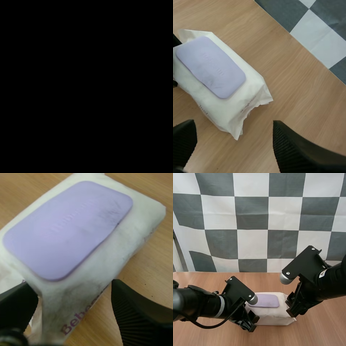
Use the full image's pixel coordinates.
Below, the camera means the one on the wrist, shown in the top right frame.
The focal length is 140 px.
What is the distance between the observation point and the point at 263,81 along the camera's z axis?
0.266 meters

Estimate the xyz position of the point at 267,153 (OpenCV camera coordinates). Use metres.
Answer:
(0.016, 0.134, 0.278)

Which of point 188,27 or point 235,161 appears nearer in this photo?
point 235,161

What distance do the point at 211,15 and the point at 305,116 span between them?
0.347 meters

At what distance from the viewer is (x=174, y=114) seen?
0.249 metres

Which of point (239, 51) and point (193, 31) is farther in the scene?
point (239, 51)

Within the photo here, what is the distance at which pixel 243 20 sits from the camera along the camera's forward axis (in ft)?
1.264

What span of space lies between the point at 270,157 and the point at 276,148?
19.9 centimetres

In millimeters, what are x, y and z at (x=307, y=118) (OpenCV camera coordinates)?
(114, 77, 338)

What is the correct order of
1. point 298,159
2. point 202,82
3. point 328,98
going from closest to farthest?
point 298,159 < point 202,82 < point 328,98

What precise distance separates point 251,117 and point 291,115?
0.096 meters

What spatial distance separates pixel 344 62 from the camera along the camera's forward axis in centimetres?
39.3

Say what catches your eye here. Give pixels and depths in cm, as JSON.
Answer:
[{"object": "wet wipes pack", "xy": [251, 92], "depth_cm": 24.5}, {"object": "table", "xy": [303, 97], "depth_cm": 35.7}]

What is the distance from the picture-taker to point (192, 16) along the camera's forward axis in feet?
1.104

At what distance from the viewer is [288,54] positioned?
0.393m

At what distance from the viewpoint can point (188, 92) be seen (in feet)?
0.694

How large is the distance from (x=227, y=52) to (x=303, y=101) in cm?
21.7

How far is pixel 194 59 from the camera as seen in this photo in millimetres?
216
